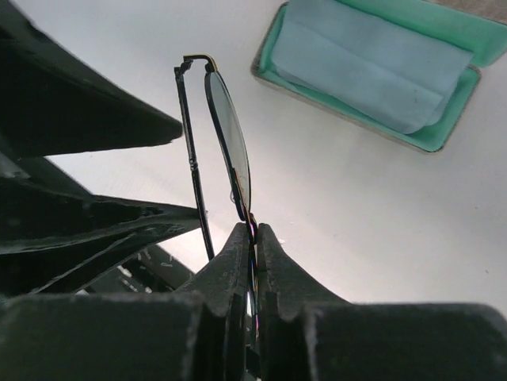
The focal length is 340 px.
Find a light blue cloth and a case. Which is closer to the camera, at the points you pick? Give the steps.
Light blue cloth: at (346, 55), depth ≈ 26.4 cm
Case: at (482, 25), depth ≈ 18.1 cm
Compare the depths: 18.1 < 26.4
Answer: case
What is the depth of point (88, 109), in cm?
14.4
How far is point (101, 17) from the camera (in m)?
0.343
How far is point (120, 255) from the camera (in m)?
0.151
